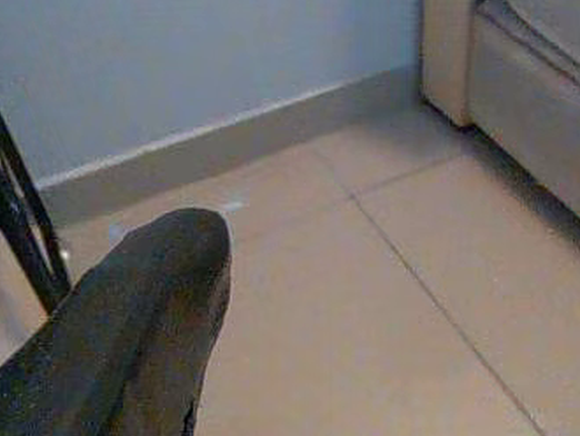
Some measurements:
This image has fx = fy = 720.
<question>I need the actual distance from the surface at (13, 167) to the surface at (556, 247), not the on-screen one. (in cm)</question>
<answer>77.1 cm</answer>
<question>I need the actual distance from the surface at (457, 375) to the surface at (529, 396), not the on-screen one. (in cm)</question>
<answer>9.2 cm</answer>
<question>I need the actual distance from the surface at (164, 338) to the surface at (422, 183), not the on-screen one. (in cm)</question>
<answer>110.0 cm</answer>
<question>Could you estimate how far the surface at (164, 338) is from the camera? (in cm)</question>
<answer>7.5 cm</answer>
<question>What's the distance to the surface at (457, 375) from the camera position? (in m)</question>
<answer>0.901 m</answer>
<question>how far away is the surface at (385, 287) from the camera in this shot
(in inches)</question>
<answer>39.8 in</answer>
